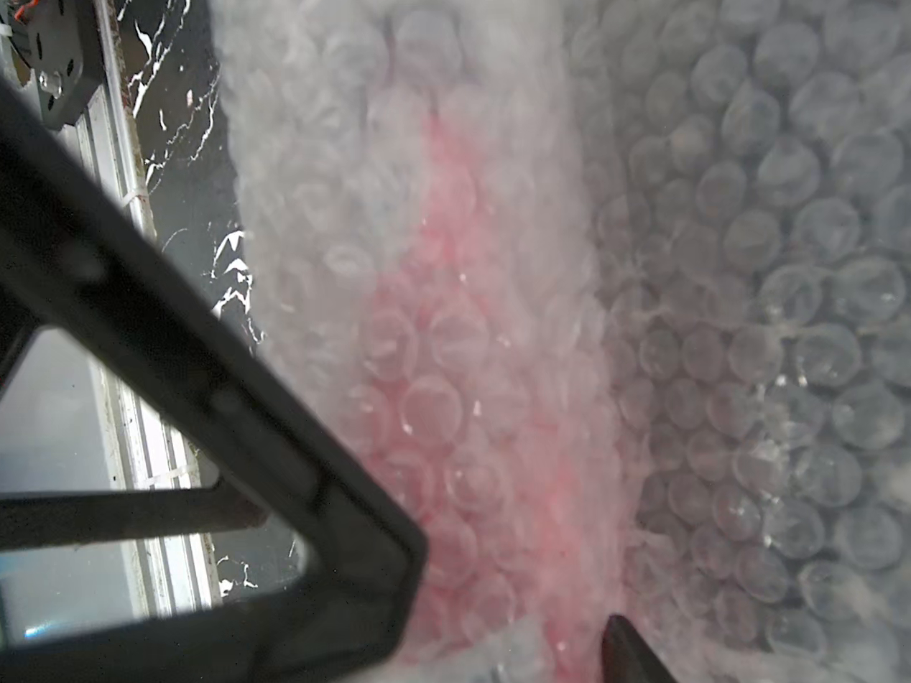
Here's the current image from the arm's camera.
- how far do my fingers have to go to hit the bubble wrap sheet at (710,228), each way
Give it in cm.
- It's 4.9 cm right, 6.7 cm up and 4.0 cm forward.
